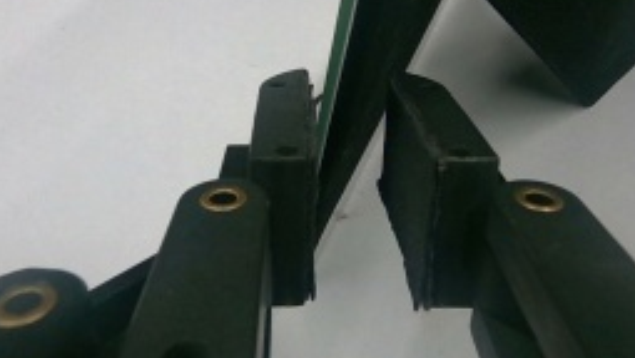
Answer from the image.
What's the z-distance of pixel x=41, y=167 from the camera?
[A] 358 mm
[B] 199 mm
[B]
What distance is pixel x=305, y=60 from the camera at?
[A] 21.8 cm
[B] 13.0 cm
[A]
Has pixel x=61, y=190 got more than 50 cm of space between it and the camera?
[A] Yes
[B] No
[B]
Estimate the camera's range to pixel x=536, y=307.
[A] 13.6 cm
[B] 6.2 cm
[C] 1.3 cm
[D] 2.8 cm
[B]
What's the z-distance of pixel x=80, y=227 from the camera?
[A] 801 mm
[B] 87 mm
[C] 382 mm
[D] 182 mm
[D]
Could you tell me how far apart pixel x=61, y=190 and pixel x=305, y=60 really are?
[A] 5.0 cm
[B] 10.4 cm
[B]
